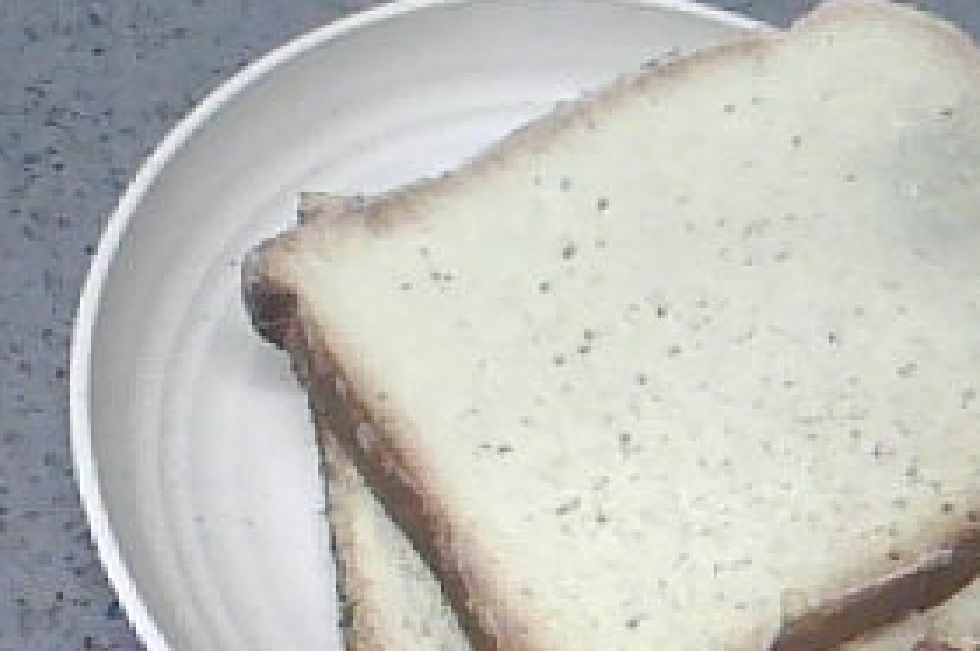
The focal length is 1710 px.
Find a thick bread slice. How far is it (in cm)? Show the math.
Position in the image: (673, 372)
Edges: (585, 98), (918, 608)
Size in the image = sqrt((918 - 585)^2 + (608 - 98)^2) = 609 px
True size ≈ 10.5 cm
Distance = focal length * true size / size in the image = 1710 * 10.5 / 609 = 29.5 cm
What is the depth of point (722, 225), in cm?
29.2
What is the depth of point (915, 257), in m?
0.294
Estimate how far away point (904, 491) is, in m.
0.277
